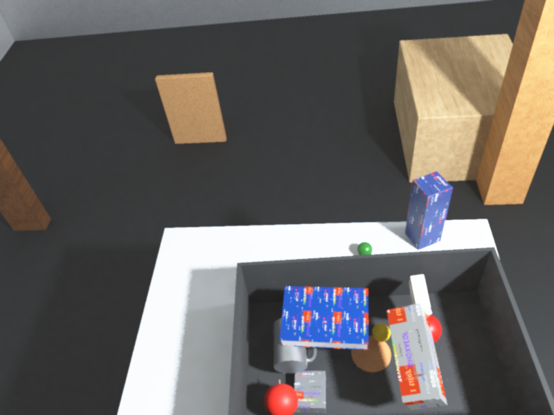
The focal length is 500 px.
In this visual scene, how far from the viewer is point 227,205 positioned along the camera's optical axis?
268.2cm

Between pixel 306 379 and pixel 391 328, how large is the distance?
0.780ft

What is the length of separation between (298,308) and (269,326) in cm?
17.1

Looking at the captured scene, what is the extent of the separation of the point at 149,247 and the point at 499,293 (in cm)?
180.9

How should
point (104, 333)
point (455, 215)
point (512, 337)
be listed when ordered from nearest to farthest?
point (512, 337) < point (104, 333) < point (455, 215)

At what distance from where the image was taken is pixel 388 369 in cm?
116.0

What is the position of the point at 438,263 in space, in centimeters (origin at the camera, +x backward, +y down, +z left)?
(-119.5, 13.4, -38.1)

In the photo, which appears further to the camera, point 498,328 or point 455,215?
point 455,215

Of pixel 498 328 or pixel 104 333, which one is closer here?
pixel 498 328

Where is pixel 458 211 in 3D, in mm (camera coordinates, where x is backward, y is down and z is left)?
(-2505, 22, -903)

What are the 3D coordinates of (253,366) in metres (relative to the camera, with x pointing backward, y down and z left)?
(-1.196, 0.378, 0.057)

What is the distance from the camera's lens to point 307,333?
1.088 metres

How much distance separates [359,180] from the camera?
107.02 inches

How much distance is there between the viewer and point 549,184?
2.575m

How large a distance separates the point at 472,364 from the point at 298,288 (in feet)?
1.425

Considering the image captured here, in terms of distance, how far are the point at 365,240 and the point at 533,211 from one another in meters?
1.442

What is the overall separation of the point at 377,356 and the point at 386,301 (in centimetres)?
15.6

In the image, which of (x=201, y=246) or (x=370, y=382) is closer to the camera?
(x=370, y=382)

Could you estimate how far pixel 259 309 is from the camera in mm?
1301

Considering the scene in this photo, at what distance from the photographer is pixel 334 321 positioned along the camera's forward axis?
109.4 centimetres

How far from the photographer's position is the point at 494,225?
2.426 meters

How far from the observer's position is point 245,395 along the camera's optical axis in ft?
3.694

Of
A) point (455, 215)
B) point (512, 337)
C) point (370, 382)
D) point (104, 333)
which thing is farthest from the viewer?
point (455, 215)
